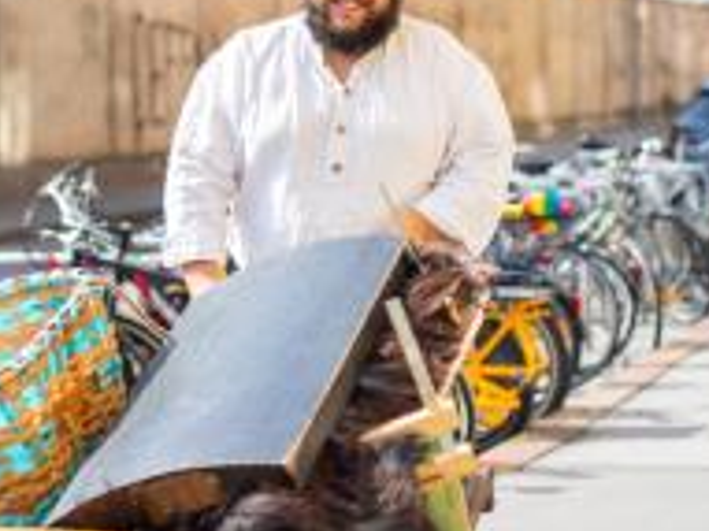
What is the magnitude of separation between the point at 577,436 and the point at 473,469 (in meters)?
7.66

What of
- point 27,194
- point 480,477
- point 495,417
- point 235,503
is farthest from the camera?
point 27,194

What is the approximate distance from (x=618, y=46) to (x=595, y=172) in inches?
2027

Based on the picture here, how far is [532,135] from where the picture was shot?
5802 cm

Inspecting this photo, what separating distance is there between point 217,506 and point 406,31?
174cm

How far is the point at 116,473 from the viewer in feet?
15.1

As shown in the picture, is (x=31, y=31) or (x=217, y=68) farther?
(x=31, y=31)

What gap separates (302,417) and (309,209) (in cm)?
146

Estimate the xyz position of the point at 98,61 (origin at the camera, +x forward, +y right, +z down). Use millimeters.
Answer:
(35269, -3041, -2424)

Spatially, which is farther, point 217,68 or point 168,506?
point 217,68

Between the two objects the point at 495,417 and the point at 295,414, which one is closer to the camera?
the point at 295,414

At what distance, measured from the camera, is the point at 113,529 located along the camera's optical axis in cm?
464

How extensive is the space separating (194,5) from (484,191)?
32663mm

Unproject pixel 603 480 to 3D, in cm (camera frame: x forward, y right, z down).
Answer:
(1139, 95, 82)

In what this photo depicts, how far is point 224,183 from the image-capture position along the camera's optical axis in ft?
20.0

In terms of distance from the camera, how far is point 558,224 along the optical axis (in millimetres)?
16537

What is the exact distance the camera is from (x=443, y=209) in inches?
235

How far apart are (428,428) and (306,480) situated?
290 millimetres

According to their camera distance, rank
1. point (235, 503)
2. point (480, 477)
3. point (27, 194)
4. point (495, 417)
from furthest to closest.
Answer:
point (27, 194) → point (495, 417) → point (480, 477) → point (235, 503)

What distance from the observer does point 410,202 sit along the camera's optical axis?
5994 millimetres

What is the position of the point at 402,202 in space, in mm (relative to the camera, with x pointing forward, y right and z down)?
(5998, 97, -127)

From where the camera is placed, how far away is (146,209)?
31258 mm

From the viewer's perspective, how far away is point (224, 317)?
497 centimetres
